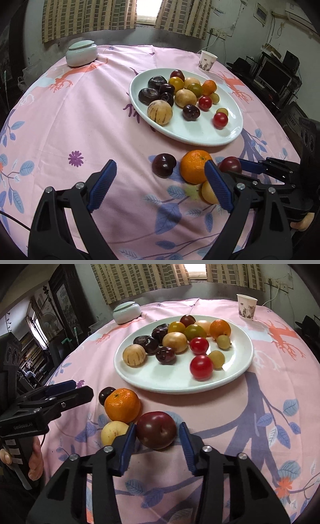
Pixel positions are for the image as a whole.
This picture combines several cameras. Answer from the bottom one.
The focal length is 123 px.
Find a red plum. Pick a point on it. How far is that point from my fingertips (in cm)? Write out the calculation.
Where the fingertips would meet: pixel (159, 428), depth: about 12.9 cm
Red plum: pixel (156, 429), depth: about 10.9 cm
Ahead = object depth - fingertip depth = 10.9 - 12.9 = -2.0 cm
Right of the fingertips: about -0.3 cm
Down from the fingertips: about -0.5 cm
Total distance = sqrt(ahead^2 + right^2 + down^2) = sqrt((-2.0)^2 + (-0.3)^2 + (-0.5)^2) = 2.1 cm
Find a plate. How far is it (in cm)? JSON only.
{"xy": [235, 376], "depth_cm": 11.8}
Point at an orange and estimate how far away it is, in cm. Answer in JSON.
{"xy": [123, 405], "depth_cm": 13.6}
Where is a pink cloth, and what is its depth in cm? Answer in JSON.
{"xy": [220, 424], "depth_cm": 12.5}
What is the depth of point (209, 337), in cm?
22.6
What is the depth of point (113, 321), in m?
0.56
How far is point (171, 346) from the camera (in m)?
0.20
